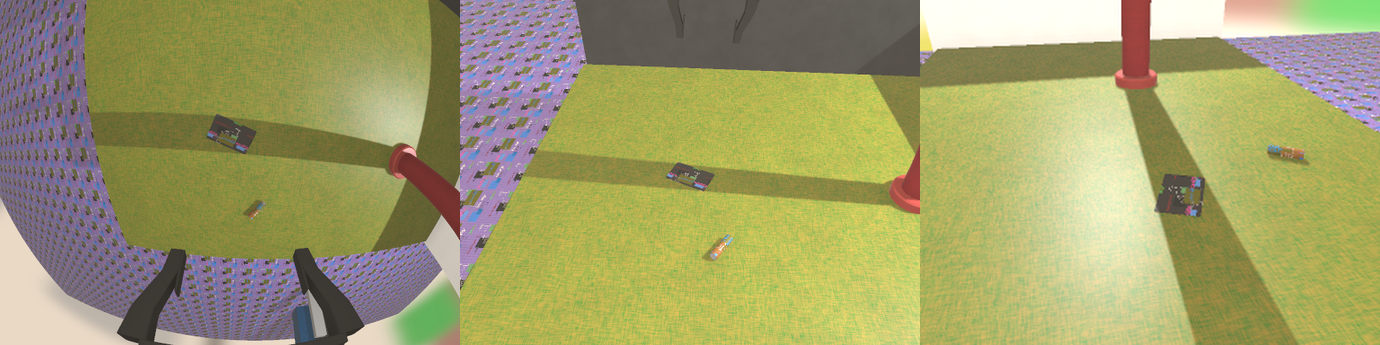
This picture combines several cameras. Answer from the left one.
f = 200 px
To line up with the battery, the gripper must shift right.
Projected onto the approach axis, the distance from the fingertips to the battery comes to 27 cm.
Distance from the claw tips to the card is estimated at 29 cm.
